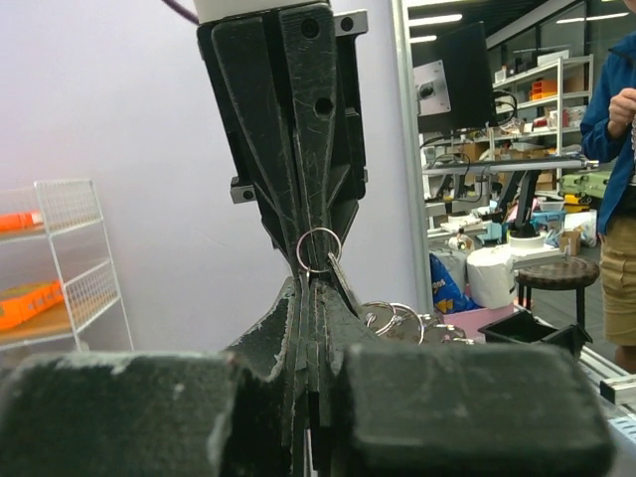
**how far past the spot at pixel [471, 187] is the spot at pixel [552, 63], depth-wise
Use centimetres.**
356.3 centimeters.

**The spot at pixel [273, 335] is how far from the camera in centimetres?**
9.0 centimeters.

**Does the spot at pixel [80, 201] or the spot at pixel [92, 386] sit farther from the camera?**
The spot at pixel [80, 201].

**Tell me how far into the scene the spot at pixel [93, 207] sits, measured from the camera. Use centimetres.**
76.0 centimeters.

**Range to the spot at pixel [414, 276] in centimetres?**
87.3 centimeters.

**How far are the spot at pixel [414, 276] and the spot at pixel [273, 335] from each other in centimetres?**
81.7 centimeters.

